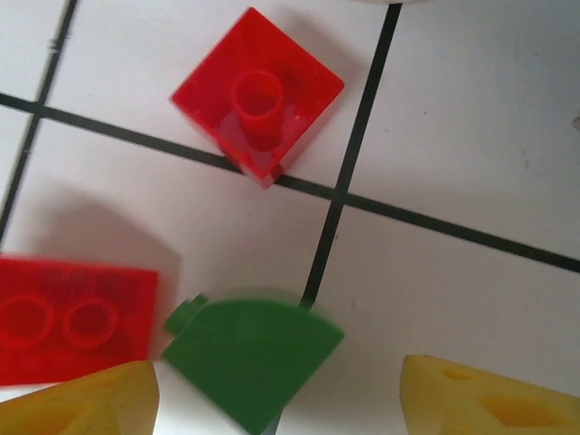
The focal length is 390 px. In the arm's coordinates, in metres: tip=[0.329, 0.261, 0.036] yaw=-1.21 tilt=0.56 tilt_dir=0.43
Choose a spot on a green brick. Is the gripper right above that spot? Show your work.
Green brick: pixel (248, 359)
Spot straight below the gripper: (276, 379)
Offset right in the picture: about -0.005 m
Offset up in the picture: about 0.007 m
Picture right, in the arm's axes = (cos(yaw), sin(yaw)) = (cos(-1.21), sin(-1.21)) = (0.353, -0.936)
Picture up, in the arm's axes = (-sin(yaw), cos(yaw)) = (0.936, 0.353)
Move = offset right * picture right + offset up * picture up = -0.005 * (0.353, -0.936) + 0.007 * (0.936, 0.353) = (0.005, 0.007) m
Target = tip + move = (0.329, 0.261) + (0.005, 0.007) = (0.334, 0.268) m
Distance to move = sqrt(0.005^2 + 0.007^2) = 0.009 m
Lined up (within 0.02 m)? 0.009 < 0.02, so yes
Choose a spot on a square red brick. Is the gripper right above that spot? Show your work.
Square red brick: pixel (257, 91)
Spot straight below the gripper: (276, 379)
Offset right in the picture: about -0.003 m
Offset up in the picture: about 0.073 m
Picture right, in the arm's axes = (cos(yaw), sin(yaw)) = (cos(-1.21), sin(-1.21)) = (0.353, -0.936)
Picture up, in the arm's axes = (-sin(yaw), cos(yaw)) = (0.936, 0.353)
Move = offset right * picture right + offset up * picture up = -0.003 * (0.353, -0.936) + 0.073 * (0.936, 0.353) = (0.067, 0.029) m
Target = tip + move = (0.329, 0.261) + (0.067, 0.029) = (0.396, 0.290) m
Distance to move = sqrt(0.067^2 + 0.029^2) = 0.073 m
Lined up (within 0.02 m)? 0.073 >= 0.02, so no
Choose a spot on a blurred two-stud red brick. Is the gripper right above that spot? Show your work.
Blurred two-stud red brick: pixel (54, 315)
Spot straight below the gripper: (276, 379)
Offset right in the picture: about -0.057 m
Offset up in the picture: about 0.016 m
Picture right, in the arm's axes = (cos(yaw), sin(yaw)) = (cos(-1.21), sin(-1.21)) = (0.353, -0.936)
Picture up, in the arm's axes = (-sin(yaw), cos(yaw)) = (0.936, 0.353)
Move = offset right * picture right + offset up * picture up = -0.057 * (0.353, -0.936) + 0.016 * (0.936, 0.353) = (-0.005, 0.059) m
Target = tip + move = (0.329, 0.261) + (-0.005, 0.059) = (0.324, 0.320) m
Distance to move = sqrt((-0.005)^2 + 0.059^2) = 0.059 m
Lined up (within 0.02 m)? 0.059 >= 0.02, so no
